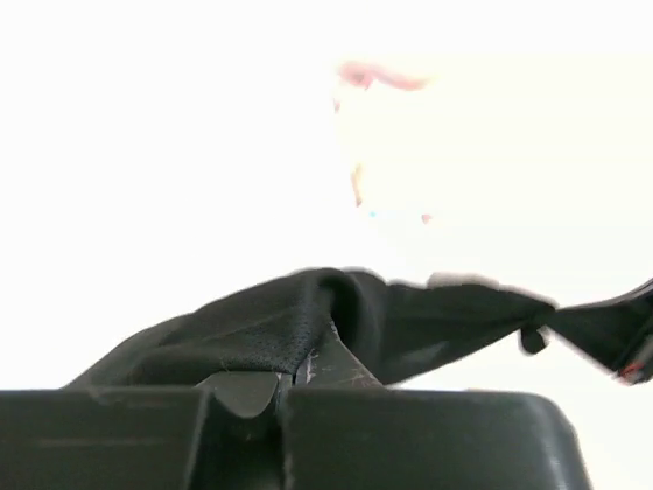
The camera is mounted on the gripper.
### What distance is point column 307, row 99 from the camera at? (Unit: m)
approx. 0.746 m

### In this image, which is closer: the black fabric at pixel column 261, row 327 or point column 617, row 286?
the black fabric at pixel column 261, row 327

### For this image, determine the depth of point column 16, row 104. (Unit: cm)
approx. 43.3 cm

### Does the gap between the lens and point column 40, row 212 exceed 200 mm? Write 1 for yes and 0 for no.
1

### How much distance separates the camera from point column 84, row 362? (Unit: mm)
approx. 413 mm

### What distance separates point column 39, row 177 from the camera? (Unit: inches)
approx. 16.9 in

